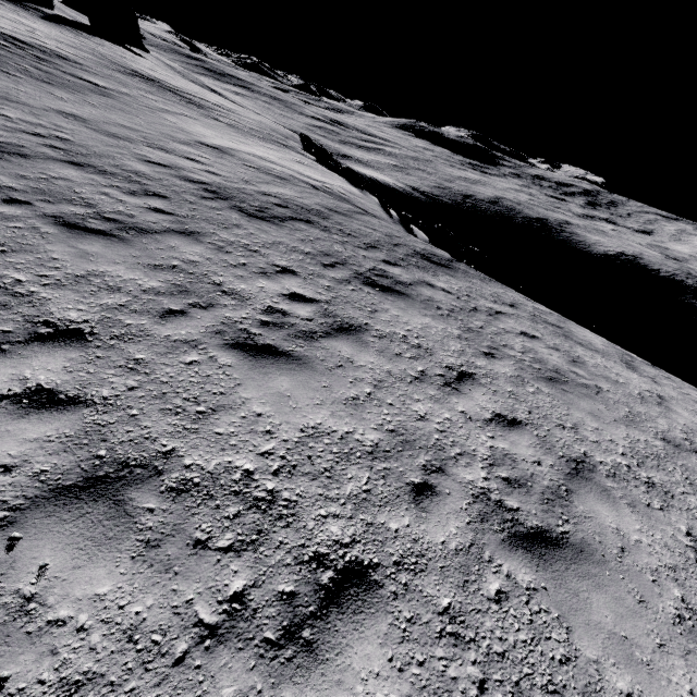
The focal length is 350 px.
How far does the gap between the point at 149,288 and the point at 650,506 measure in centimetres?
796

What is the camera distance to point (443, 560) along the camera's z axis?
131 inches

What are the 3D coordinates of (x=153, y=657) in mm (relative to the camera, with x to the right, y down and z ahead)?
(-1239, 1957, 2209)

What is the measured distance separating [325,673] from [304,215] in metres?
10.9

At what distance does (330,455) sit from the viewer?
3.88m

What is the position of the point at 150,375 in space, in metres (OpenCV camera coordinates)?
(-2.28, 0.31, 4.01)

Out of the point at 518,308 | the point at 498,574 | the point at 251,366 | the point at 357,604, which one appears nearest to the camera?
the point at 357,604

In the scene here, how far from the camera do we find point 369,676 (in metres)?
2.46

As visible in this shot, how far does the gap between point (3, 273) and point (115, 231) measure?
86.6 inches

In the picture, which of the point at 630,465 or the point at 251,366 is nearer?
the point at 251,366

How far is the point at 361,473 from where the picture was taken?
382 cm

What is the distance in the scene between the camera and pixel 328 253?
29.5 ft

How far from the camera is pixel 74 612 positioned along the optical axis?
226 cm

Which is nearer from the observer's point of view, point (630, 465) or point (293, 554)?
point (293, 554)

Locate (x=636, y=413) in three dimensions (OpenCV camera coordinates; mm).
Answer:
(5880, 1323, 7113)

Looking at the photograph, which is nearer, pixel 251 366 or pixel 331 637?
pixel 331 637

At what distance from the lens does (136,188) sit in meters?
8.42

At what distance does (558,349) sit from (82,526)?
9.44 meters

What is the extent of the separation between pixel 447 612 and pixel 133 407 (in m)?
3.52

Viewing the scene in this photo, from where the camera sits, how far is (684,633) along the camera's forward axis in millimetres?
3480

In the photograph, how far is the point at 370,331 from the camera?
640cm

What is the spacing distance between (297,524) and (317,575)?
45 centimetres

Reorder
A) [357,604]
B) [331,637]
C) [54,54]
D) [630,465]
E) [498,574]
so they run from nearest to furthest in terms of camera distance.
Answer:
[331,637]
[357,604]
[498,574]
[630,465]
[54,54]
